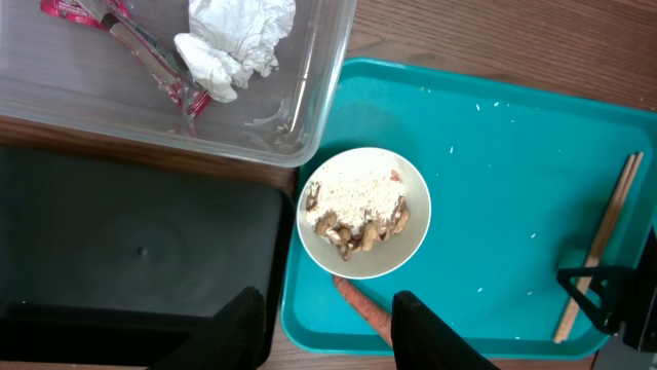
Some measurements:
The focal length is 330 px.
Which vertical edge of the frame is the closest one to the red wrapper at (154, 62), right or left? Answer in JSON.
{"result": "left"}

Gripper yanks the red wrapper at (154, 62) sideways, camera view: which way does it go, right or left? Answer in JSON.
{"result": "right"}

